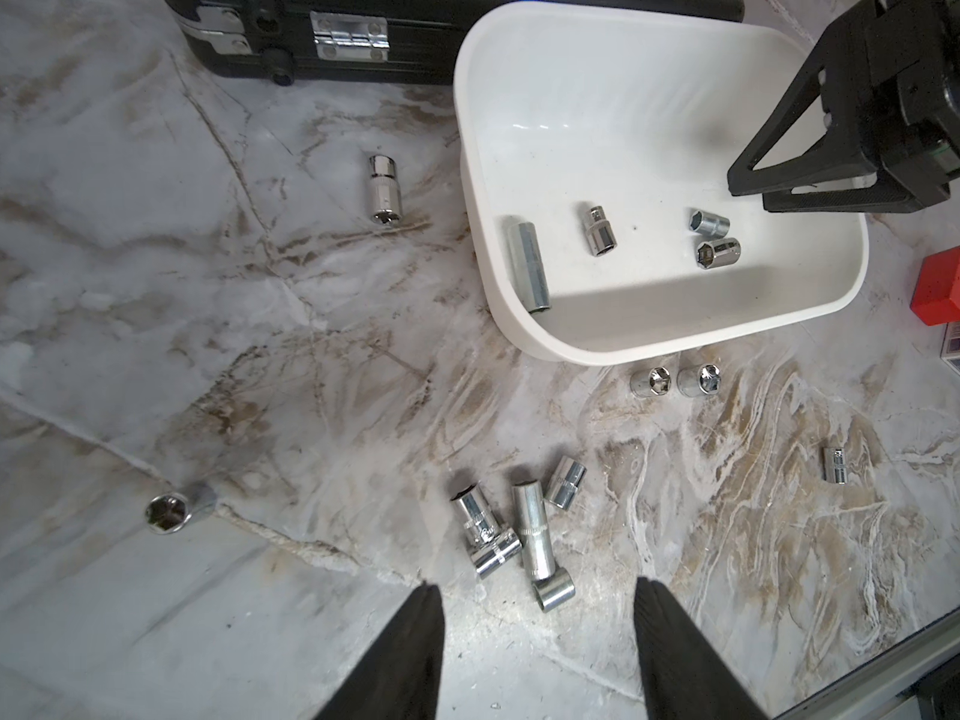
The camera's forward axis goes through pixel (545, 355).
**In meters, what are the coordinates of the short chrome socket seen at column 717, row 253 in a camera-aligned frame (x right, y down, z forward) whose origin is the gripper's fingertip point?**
(0.120, -0.127, 0.180)

